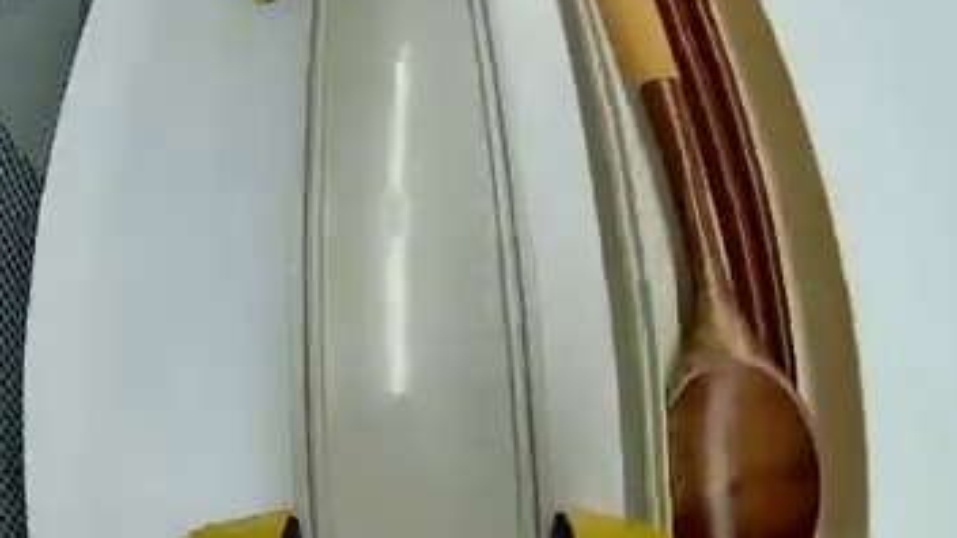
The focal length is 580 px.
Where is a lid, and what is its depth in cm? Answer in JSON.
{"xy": [422, 509], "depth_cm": 11.9}
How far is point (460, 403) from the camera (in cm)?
12.4
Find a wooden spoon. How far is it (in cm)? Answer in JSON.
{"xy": [743, 449], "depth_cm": 10.4}
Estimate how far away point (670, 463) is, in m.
0.107
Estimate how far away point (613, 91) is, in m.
0.136
